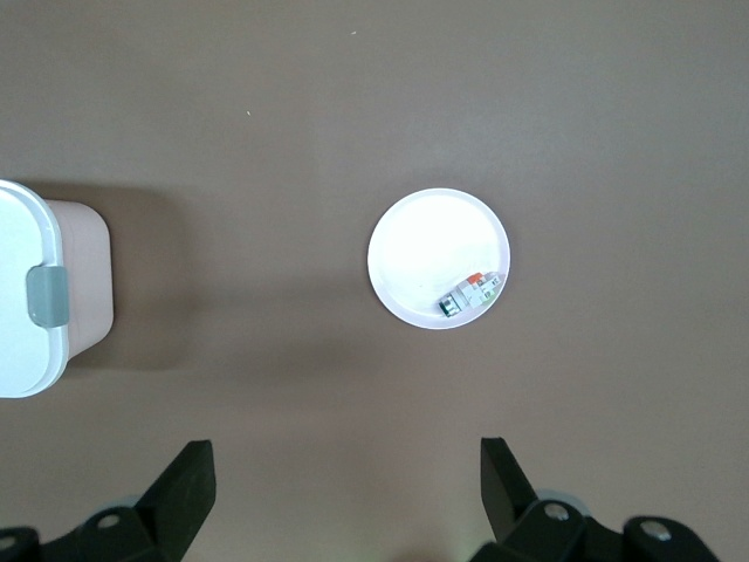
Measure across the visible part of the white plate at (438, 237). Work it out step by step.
Real size ≈ 18.6 cm
Edge pixels: (368, 258), (509, 258)
Size in pixels = 509 − 368 = 141 px
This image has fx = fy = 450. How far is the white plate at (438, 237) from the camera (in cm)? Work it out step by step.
Depth = focal length × real size / size in pixels = 450 × 18.6 / 141 = 59.4 cm
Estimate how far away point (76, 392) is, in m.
0.659
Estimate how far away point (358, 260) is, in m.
0.612
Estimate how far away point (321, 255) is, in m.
0.613
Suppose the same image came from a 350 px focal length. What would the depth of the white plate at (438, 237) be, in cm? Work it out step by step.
Depth = focal length × real size / size in pixels = 350 × 18.6 / 141 = 46.2 cm
